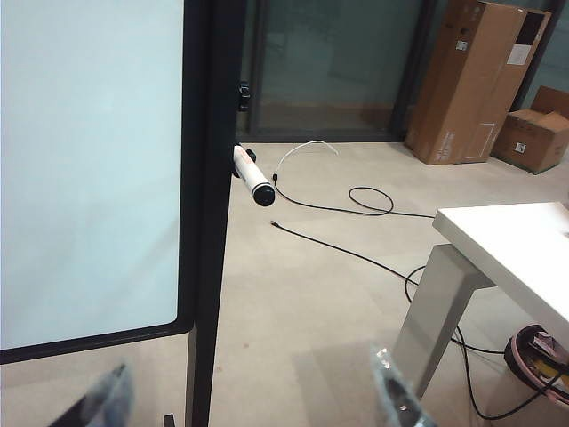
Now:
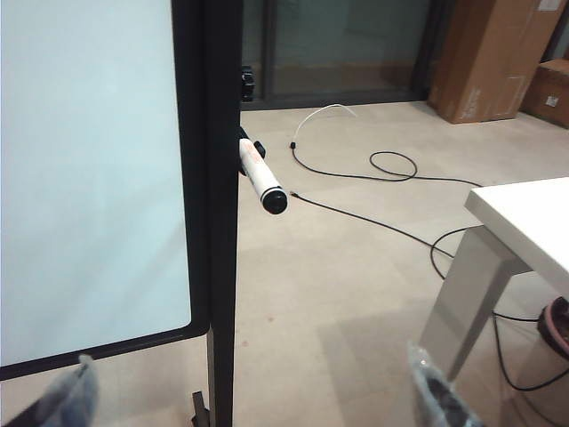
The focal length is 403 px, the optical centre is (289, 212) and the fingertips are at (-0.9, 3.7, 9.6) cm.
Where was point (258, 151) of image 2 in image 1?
[249, 156]
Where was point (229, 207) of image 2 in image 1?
[221, 208]
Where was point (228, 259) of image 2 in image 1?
[216, 259]
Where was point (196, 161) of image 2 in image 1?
[194, 162]
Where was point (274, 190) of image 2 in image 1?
[264, 185]
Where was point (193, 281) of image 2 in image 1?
[182, 277]
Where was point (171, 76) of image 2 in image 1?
[177, 77]
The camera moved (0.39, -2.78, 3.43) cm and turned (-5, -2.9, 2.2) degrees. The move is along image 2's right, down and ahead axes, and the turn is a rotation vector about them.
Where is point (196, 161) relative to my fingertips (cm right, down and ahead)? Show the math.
In image 1: (194, 162)
Lens distortion: small
Corrected for the turn = (194, 162) rotated by (5, 2.9, -2.2) degrees = (212, 130)
Parallax in y = 130 - 161 = -31 px
Pixels from centre = 130 - 212 = -82 px
Depth = (focal length * move down - pixels from centre * move ahead) / parallax = (403 * (-2.78) - (-82) * 3.43) / (-31) = (-1120.34 - (-281.26)) / (-31) = -839.08 / (-31) = 27.1 cm
Right of the camera = (x - centre x) * depth / focal length = (196 - 289) * 27.1 / 403 = -6.3 cm
Down from the camera = (y - centre y) * depth / focal length = (161 - 212) * 27.1 / 403 = -3.4 cm
Offset = (right, down, depth) - fingertips = (-6.3, -3.4, 27.1) - (-0.9, 3.7, 9.6) = (-5.4, -7.1, 17.5) cm
Would the fingertips close on that exact spot? no
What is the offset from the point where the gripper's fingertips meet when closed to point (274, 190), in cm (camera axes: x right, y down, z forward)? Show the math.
In image 1: (264, 185)
Lens distortion: small
Corrected for the turn = (264, 185) rotated by (5, 2.9, -2.2) degrees = (283, 150)
Parallax in y = 150 - 190 = -40 px
Pixels from centre = 150 - 212 = -62 px
Depth = (focal length * move down - pixels from centre * move ahead) / parallax = (403 * (-2.78) - (-62) * 3.43) / (-40) = (-1120.34 - (-212.66)) / (-40) = -907.68 / (-40) = 22.7 cm
Right of the camera = (x - centre x) * depth / focal length = (274 - 289) * 22.7 / 403 = -0.8 cm
Down from the camera = (y - centre y) * depth / focal length = (190 - 212) * 22.7 / 403 = -1.2 cm
Offset = (right, down, depth) - fingertips = (-0.8, -1.2, 22.7) - (-0.9, 3.7, 9.6) = (0.1, -4.9, 13.1) cm
Would the fingertips close on that exact spot? no
